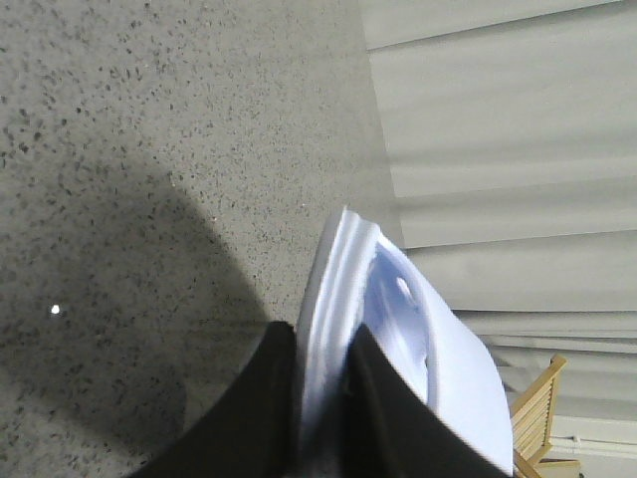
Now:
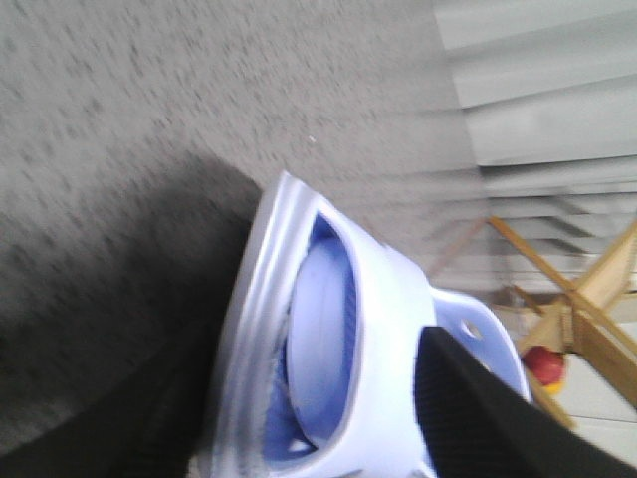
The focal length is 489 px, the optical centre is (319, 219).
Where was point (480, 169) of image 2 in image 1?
hidden
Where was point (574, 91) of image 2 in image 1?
[494, 247]
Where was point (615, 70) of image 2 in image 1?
[524, 232]
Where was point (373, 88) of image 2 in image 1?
[344, 196]
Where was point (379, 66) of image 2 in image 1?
[349, 183]
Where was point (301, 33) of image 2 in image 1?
[306, 139]
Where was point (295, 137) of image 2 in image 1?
[294, 200]
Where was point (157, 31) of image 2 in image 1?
[241, 104]
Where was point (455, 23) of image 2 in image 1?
[404, 177]
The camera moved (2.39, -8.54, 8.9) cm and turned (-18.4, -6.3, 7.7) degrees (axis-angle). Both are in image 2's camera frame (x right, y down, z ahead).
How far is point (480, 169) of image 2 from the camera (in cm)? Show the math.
Match in image 1: hidden, so can't triangulate
Estimated depth: about 90.2 cm
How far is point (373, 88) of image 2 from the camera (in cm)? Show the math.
Match in image 1: (344, 196)
Lens distortion: small
Corrected for the turn = (344, 196) rotated by (18.4, 6.3, -7.7) degrees = (388, 22)
Disparity in y = 22 - 88 = -66 px
Pixels from centre = 22 - 219 = -197 px
Depth = (focal length * move down - pixels from centre * move ahead) / disparity = (489 * (-8.54) - (-197) * 8.9) / (-66) = (-4176.06 - (-1753.3)) / (-66) = -2422.76 / (-66) = 36.7 cm
